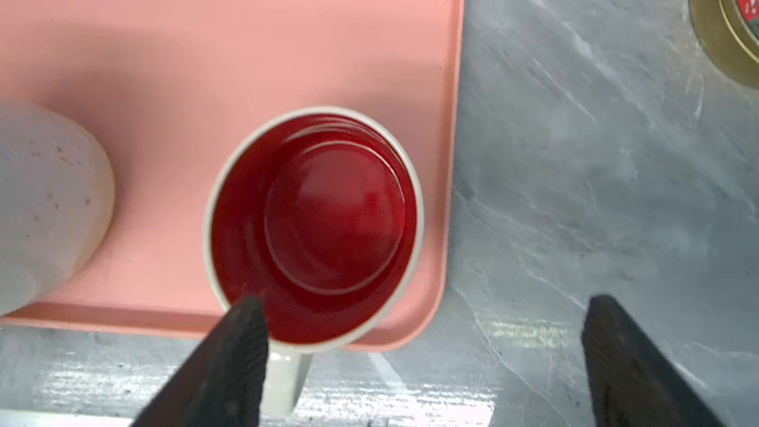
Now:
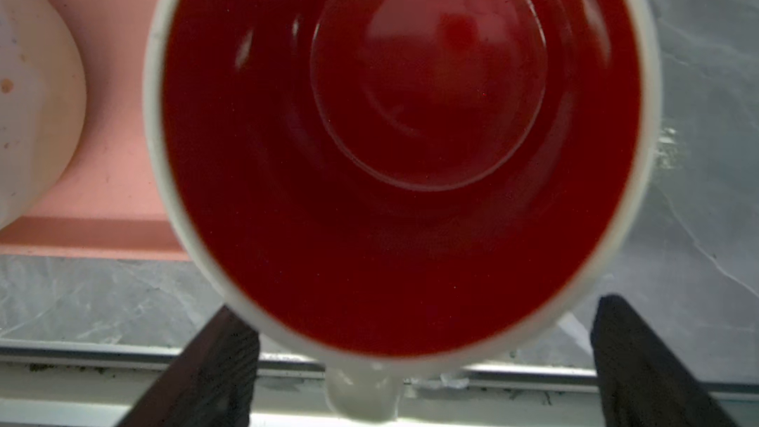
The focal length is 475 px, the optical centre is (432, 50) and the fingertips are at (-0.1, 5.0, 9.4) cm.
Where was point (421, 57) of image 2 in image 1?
[327, 211]
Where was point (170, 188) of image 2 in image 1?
[210, 263]
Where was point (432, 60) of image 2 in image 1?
[333, 213]
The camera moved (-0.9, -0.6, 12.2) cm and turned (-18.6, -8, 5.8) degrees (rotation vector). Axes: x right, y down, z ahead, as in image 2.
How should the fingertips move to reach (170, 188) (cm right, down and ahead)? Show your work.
Match in image 1: (210, 263)
Lens distortion: small
Without the rotation = (210, 263) rotated by (18.6, 8, -5.8) degrees = (314, 105)
Disparity in x = 314 - 170 = 144 px
Pixels from centre = 314 - 432 = -118 px
Depth = (focal length * move right - pixels from centre * move ahead) / disparity = (475 * (-0.9) - (-118) * 12.2) / 144 = (-427.5 - (-1439.6)) / 144 = 1012.1 / 144 = 7.0 cm
Right of the camera = (x - centre x) * depth / focal length = (170 - 432) * 7.0 / 475 = -3.9 cm
Down from the camera = (y - centre y) * depth / focal length = (188 - 50) * 7.0 / 475 = 2.0 cm
From the fingertips = (right, down, depth) - fingertips = (-3.9, 2.0, 7.0) - (-0.1, 5.0, 9.4) = (-3.8, -3.0, -2.4) cm
Would closing now pinch that exact spot? no
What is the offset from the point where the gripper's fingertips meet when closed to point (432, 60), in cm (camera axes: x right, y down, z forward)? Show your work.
Match in image 1: (333, 213)
Lens distortion: small, but non-square pixels can throw off triangulation
Depth by eye: about 14.8 cm
Right of the camera = (x - centre x) * depth / focal length = (432 - 432) * 14.8 / 475 = 0.0 cm
Down from the camera = (y - centre y) * depth / focal length = (60 - 50) * 14.8 / 475 = 0.3 cm
From the fingertips = (right, down, depth) - fingertips = (0.0, 0.3, 14.8) - (-0.1, 5.0, 9.4) = (0.1, -4.7, 5.4) cm
Would closing now pinch that exact spot? no
